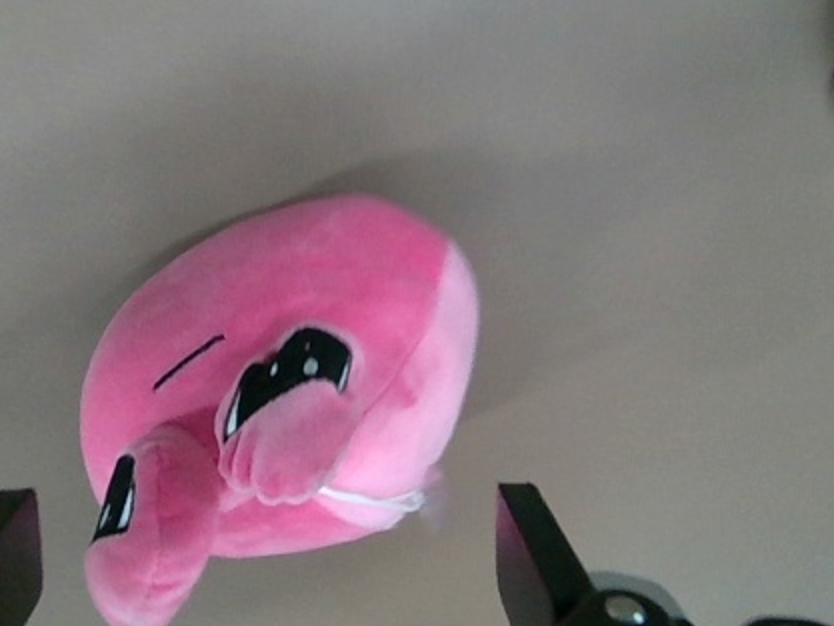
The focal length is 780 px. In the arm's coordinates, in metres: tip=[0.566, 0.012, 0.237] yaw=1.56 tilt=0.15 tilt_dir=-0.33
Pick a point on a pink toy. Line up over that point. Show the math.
Pink toy: at (275, 395)
Going straight down, the gripper lands at: (294, 350)
Error right in the picture ≈ -0.005 m
Error up in the picture ≈ -0.008 m
Picture right, in the arm's axes = (cos(yaw), sin(yaw)) = (cos(1.56), sin(1.56)) = (0.011, 1.000)
Picture up, in the arm's axes = (-sin(yaw), cos(yaw)) = (-1.000, 0.011)
Move = error right × picture right + error up × picture up = -0.005 × (0.011, 1.000) + (-0.008) × (-1.000, 0.011) = (0.008, -0.005) m
Goal = tip + move = (0.566, 0.012) + (0.008, -0.005) = (0.574, 0.007) m
Length of the move = √(0.008² + (-0.005)²) = 0.009 m
Lined up to begin with (within 0.02 m)? 0.009 < 0.02, so yes
